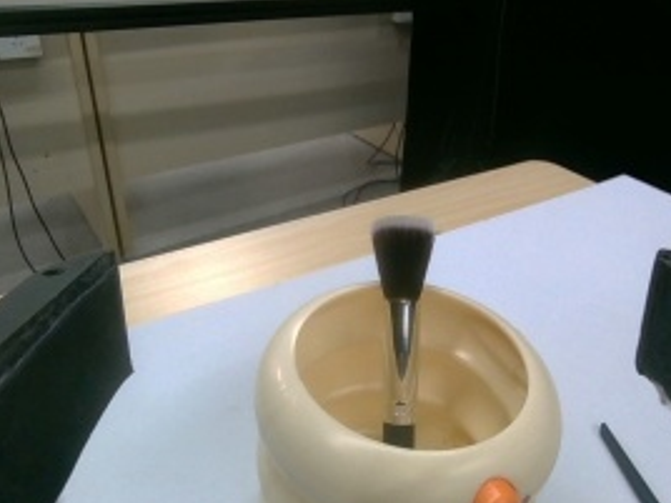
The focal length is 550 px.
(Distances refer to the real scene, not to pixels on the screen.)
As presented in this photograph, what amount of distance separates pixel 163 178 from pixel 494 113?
1.03 m

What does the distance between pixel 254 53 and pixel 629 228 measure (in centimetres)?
121.4

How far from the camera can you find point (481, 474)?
14.7cm

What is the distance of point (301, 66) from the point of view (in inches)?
61.32

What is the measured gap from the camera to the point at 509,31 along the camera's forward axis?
4.419 ft

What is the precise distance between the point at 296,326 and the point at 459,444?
98 mm

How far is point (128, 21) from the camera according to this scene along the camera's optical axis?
879 millimetres

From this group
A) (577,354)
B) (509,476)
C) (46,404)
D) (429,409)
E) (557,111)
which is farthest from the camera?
(557,111)

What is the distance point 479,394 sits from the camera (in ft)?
0.72

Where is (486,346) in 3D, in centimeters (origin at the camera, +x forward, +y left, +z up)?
(20.6, -5.7, -3.6)

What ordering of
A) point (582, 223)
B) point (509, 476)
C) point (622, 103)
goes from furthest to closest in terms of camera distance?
1. point (622, 103)
2. point (582, 223)
3. point (509, 476)

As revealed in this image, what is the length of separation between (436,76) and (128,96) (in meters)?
0.77

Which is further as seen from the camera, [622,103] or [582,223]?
[622,103]

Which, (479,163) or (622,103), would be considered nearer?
(622,103)

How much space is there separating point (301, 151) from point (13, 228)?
99.4 cm

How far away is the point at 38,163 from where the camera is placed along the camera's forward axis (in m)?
1.25

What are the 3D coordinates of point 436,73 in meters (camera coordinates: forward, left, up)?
(1.337, -0.251, 0.442)

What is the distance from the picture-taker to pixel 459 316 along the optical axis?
21.1 centimetres

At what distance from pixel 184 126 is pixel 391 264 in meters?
1.36

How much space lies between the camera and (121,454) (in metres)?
0.25

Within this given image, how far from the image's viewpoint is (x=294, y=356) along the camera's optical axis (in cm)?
18.0

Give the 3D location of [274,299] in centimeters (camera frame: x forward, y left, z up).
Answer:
(35.6, 4.0, -3.1)

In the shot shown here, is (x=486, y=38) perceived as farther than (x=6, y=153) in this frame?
Yes
